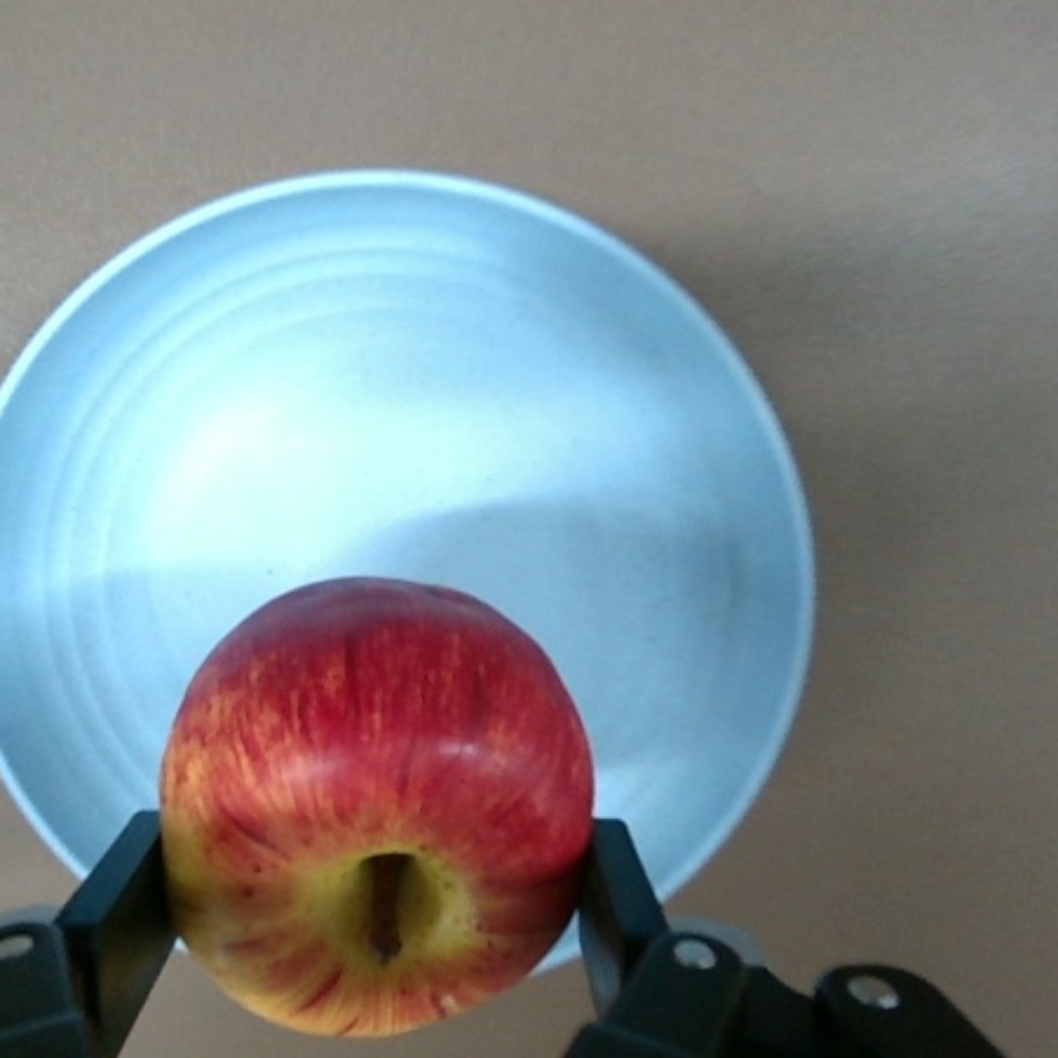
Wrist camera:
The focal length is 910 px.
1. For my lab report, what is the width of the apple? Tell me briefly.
My estimate is 6.4 cm.
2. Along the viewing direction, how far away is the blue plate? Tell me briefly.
Approximately 21.3 cm.
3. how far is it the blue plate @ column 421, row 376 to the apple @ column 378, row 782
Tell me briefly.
approx 11.5 cm
